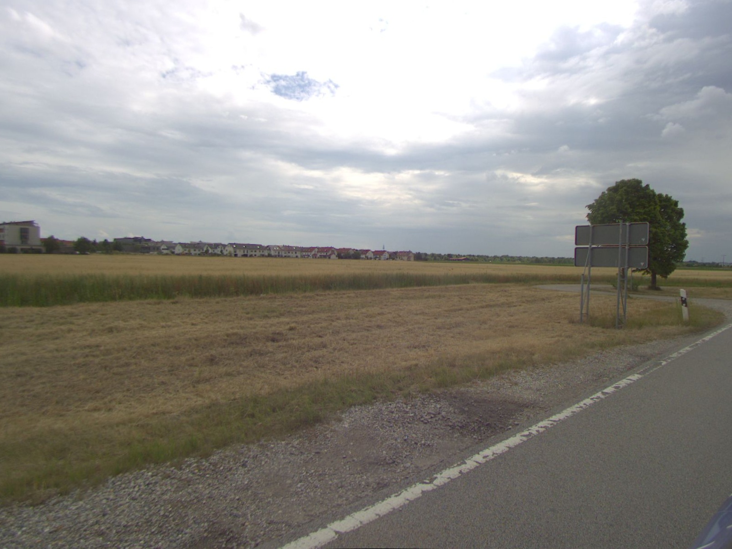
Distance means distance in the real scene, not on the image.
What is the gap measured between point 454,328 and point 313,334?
3773 millimetres

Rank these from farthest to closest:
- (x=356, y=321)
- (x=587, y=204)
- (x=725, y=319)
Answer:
(x=587, y=204), (x=725, y=319), (x=356, y=321)

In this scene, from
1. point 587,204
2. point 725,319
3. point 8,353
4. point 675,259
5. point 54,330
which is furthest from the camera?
point 675,259

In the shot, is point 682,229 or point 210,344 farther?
point 682,229

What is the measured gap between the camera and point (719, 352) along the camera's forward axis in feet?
26.3

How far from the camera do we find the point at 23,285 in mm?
14536

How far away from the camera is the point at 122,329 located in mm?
10328

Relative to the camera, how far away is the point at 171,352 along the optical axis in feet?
25.5

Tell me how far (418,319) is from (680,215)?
1469 inches

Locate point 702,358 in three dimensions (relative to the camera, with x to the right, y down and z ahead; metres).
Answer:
(5.66, 1.36, 7.47)

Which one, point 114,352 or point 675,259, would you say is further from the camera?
point 675,259

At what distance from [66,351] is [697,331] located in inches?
534

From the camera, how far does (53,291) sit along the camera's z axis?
50.2ft

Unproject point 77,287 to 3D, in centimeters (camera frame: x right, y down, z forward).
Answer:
(-984, 44, 1585)

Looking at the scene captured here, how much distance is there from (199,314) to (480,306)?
10.3 metres

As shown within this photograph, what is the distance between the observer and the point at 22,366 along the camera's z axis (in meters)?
6.82

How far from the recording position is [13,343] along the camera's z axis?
878cm

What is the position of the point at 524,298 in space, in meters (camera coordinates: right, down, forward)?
(7.31, 1.08, 20.73)

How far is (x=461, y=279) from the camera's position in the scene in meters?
34.6

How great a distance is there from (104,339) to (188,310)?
3.98 meters

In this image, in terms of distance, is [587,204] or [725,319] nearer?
[725,319]

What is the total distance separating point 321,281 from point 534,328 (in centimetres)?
1403

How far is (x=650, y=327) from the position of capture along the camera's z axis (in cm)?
1148
